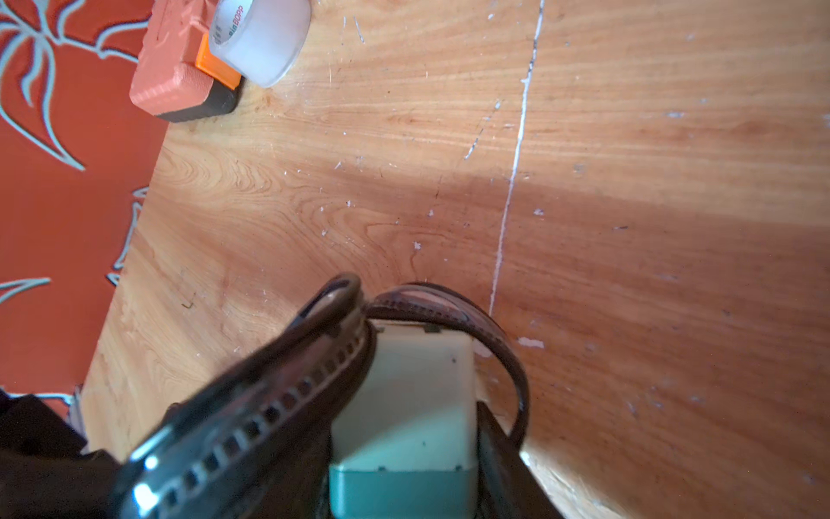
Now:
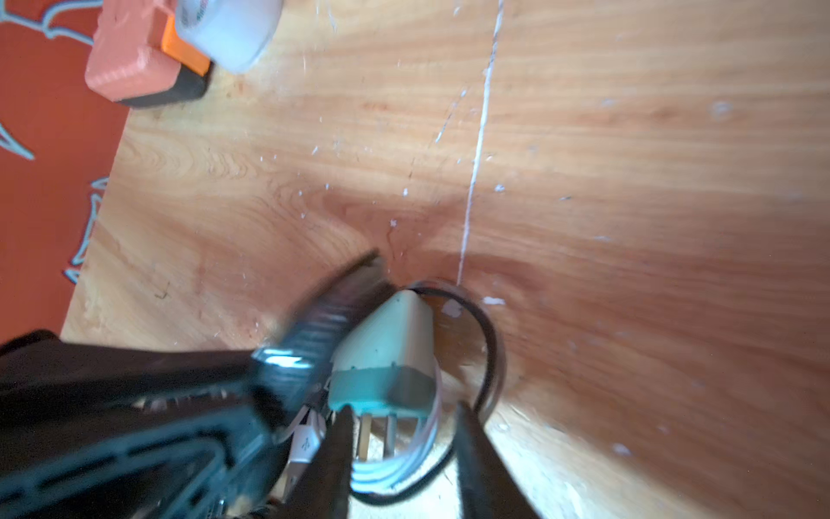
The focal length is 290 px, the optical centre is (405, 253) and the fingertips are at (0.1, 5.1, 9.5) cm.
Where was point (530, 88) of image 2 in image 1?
[575, 100]
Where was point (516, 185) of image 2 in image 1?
[559, 210]
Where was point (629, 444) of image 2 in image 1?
out of view
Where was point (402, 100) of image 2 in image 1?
[430, 113]
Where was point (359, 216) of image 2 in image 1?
[381, 236]
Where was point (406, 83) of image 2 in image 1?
[434, 95]
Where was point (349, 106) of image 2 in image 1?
[373, 120]
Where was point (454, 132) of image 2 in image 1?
[487, 149]
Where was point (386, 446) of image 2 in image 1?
out of view
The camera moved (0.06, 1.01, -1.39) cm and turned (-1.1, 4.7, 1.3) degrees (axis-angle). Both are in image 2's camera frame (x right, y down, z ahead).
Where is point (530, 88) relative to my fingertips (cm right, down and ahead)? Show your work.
Match in image 1: (575, 100)
Lens distortion: small, but non-square pixels can throw off triangulation
Estimated depth ≈ 14.9 cm
Right of the camera ≈ 6.4 cm
Down from the camera ≈ -7.9 cm
From the fingertips = (right, down, depth) - fingertips = (6.4, -7.9, 14.9) - (0.1, 5.1, 9.5) = (6.3, -13.0, 5.4) cm
Between the fingers? no
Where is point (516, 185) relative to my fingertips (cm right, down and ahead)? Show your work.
Match in image 1: (559, 210)
Lens distortion: small, but non-square pixels can throw off triangulation
Estimated depth ≈ 14.5 cm
Right of the camera ≈ 5.5 cm
Down from the camera ≈ -3.1 cm
From the fingertips = (right, down, depth) - fingertips = (5.5, -3.1, 14.5) - (0.1, 5.1, 9.5) = (5.4, -8.2, 5.0) cm
Between the fingers? no
